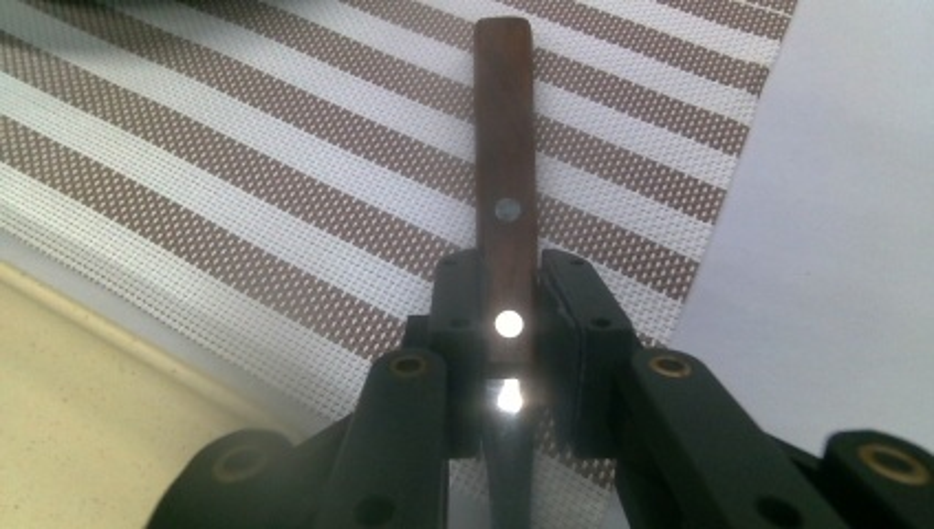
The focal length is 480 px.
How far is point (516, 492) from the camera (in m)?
0.083
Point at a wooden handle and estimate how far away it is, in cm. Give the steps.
Pixel: (507, 217)
Edges: (476, 197), (533, 196)
Apparent size = √((533 − 476)² + (197 − 196)²) = 57 px
True size ≈ 1.2 cm
Distance = focal length × true size / apparent size = 480 × 1.2 / 57 = 10.1 cm
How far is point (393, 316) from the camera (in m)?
0.110
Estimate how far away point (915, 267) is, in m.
0.115
